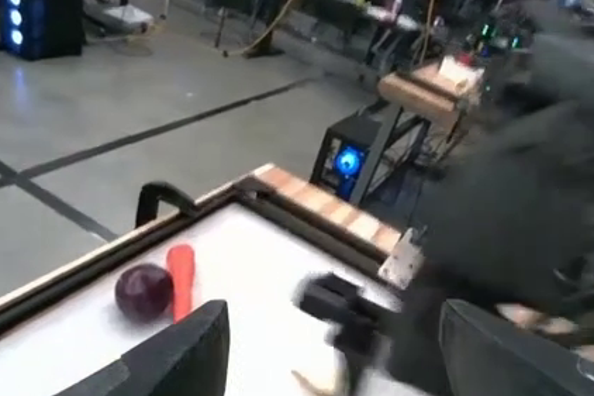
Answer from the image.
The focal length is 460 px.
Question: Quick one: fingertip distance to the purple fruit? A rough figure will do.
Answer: 45 centimeters.

